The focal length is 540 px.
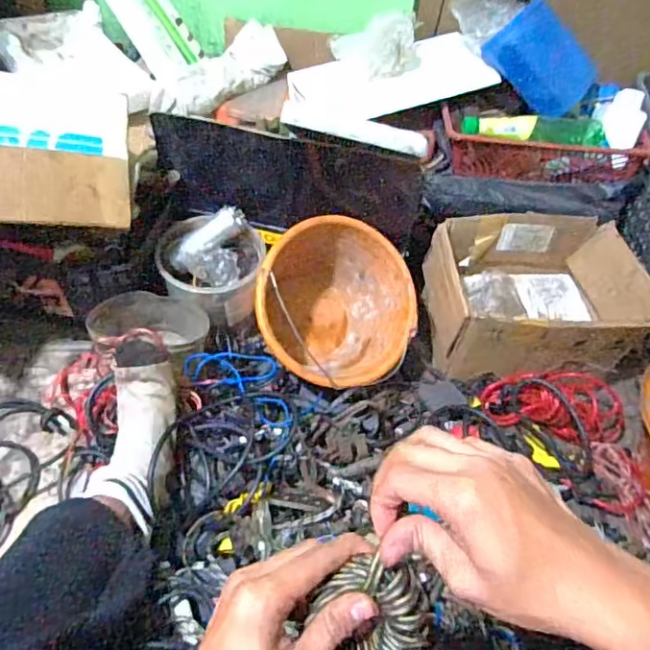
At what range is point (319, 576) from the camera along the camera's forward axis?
32.8 cm

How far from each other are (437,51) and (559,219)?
1.169 ft

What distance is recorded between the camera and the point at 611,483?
0.831 metres

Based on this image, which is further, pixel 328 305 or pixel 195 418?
pixel 328 305

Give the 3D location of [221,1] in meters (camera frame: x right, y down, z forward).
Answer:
(-0.198, -0.616, 0.962)

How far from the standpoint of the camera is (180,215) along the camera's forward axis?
868 mm

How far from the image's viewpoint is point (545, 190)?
0.908 metres

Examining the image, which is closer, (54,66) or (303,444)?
(303,444)

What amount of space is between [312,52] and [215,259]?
0.457m

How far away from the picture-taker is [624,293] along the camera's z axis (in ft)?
2.877

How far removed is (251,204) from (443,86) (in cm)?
38.2

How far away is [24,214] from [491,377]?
27.24 inches

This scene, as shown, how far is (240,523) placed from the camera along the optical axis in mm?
698

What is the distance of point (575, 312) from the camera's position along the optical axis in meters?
0.978

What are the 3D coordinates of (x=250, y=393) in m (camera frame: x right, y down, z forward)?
(-0.109, 0.095, 0.799)

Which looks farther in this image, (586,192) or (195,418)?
(586,192)

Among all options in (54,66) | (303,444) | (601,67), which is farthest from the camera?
(601,67)

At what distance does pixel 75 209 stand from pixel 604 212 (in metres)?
0.825

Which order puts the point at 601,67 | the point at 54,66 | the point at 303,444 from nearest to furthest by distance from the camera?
the point at 303,444 < the point at 54,66 < the point at 601,67

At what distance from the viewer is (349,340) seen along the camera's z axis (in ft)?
3.083

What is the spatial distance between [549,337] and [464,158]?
13.17 inches

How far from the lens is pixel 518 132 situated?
856 millimetres

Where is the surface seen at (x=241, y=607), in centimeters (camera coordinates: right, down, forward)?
(-4.4, 14.6, 30.3)
